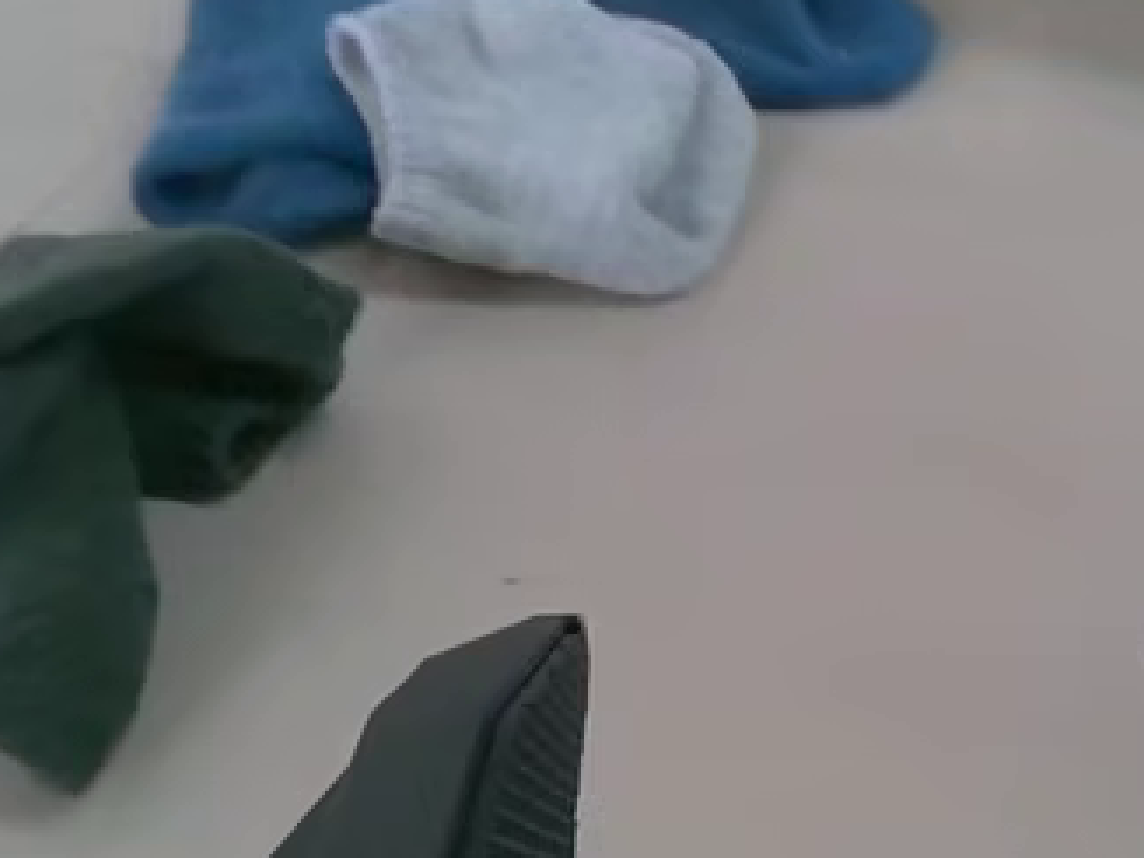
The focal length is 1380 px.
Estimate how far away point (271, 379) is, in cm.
27.0
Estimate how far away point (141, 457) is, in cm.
25.8
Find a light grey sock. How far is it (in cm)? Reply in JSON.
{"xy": [561, 138], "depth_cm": 30.8}
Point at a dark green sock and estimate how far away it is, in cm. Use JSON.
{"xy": [120, 369], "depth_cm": 25.1}
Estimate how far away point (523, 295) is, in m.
0.307
